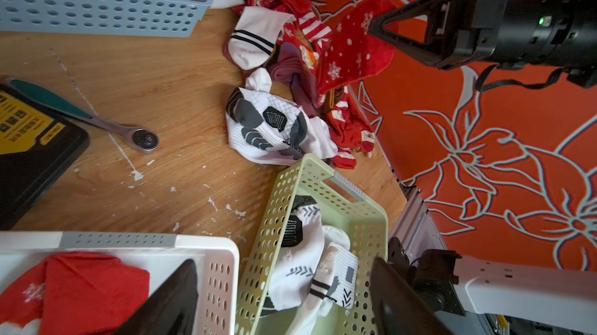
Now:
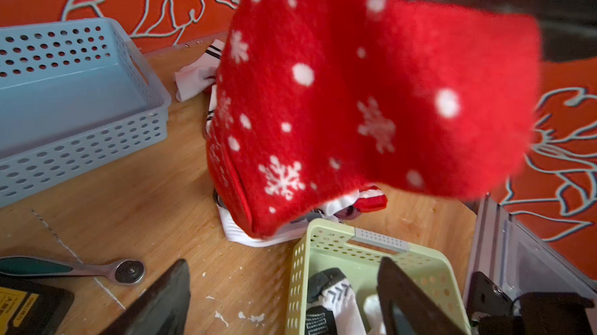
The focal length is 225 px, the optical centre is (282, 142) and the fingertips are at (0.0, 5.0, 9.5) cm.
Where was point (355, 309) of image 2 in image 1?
[319, 225]
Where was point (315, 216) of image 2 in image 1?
[301, 156]
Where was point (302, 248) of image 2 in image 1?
[293, 172]
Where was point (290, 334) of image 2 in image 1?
[266, 228]
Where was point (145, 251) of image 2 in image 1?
[157, 129]
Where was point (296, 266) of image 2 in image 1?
[280, 185]
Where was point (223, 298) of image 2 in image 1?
[216, 190]
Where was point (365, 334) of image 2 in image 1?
[323, 241]
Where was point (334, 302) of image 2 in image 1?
[305, 216]
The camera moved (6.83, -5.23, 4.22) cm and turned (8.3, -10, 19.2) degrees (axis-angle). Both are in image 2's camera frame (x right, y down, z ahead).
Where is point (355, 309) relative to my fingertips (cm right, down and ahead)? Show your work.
Match in image 1: (319, 225)
Lens distortion: small
Corrected for the turn = (319, 225) rotated by (-8.3, 10, -19.2) degrees = (399, 244)
Parallax in y = 244 − 309 = -65 px
Pixels from centre = 244 − 142 = 102 px
Depth = (focal length × move down − pixels from centre × move ahead) ÷ parallax = (225 × (-5.23) − 102 × 4.22) ÷ (-65) = (-1176.75 − 430.44) ÷ (-65) = -1607.19 ÷ (-65) = 24.7 cm
Right of the camera ≈ 8.1 cm
Down from the camera ≈ 17.3 cm
Offset = (right, down, depth) − fingertips = (8.1, 17.3, 24.7) − (0.0, 5.0, 9.5) = (8.1, 12.3, 15.2) cm
If I closed now, would that point be between the fingertips? no
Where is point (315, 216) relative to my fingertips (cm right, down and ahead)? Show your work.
Match in image 1: (301, 156)
Lens distortion: small, but non-square pixels can throw off triangulation
Depth by eye ≈ 35.3 cm
Right of the camera ≈ 5.2 cm
Down from the camera ≈ 10.9 cm
Offset = (right, down, depth) − fingertips = (5.2, 10.9, 35.3) − (0.0, 5.0, 9.5) = (5.2, 5.9, 25.8) cm
If I closed now, would that point be between the fingertips? no
